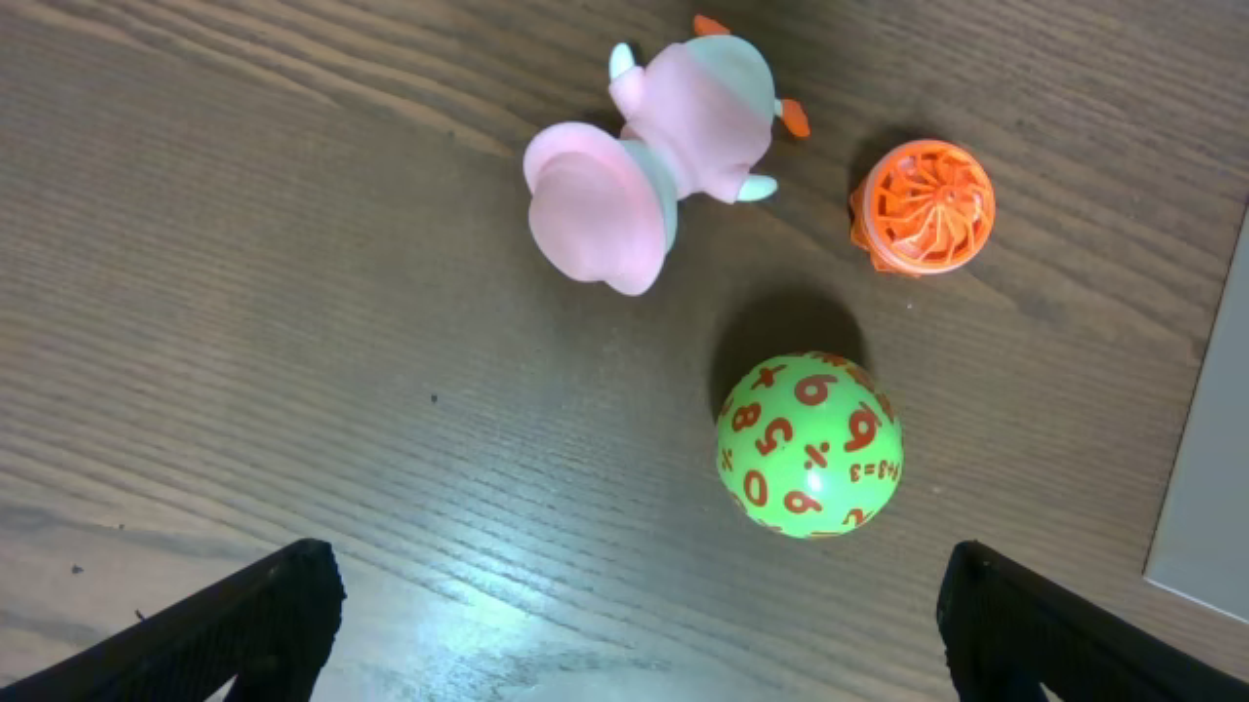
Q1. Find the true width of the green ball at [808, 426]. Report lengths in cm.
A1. 6.0 cm

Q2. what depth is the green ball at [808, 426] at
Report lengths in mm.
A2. 202 mm

